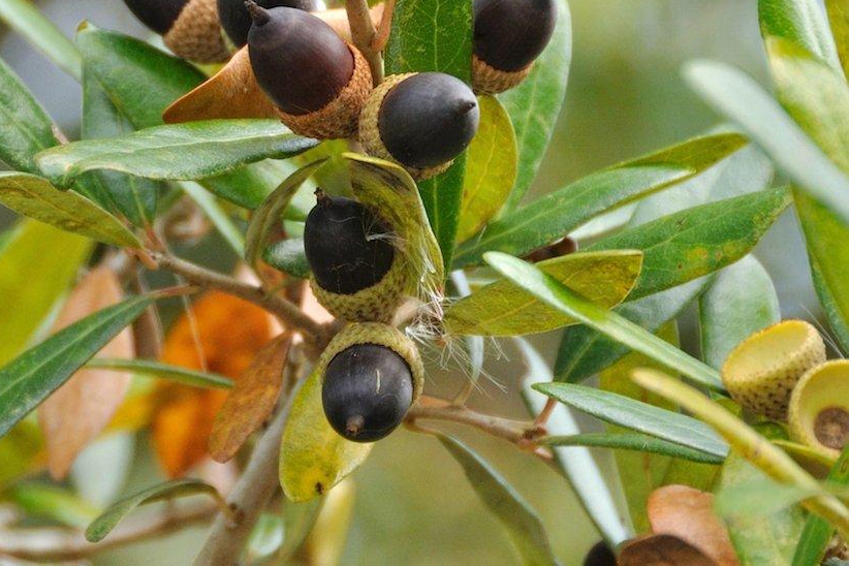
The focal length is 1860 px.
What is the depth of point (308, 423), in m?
0.228
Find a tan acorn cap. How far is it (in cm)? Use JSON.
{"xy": [373, 129], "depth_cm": 21.0}
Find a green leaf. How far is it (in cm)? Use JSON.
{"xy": [437, 51], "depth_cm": 22.1}
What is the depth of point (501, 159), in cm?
23.7
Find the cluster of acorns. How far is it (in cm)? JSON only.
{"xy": [338, 109], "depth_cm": 21.2}
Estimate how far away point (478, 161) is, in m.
0.238
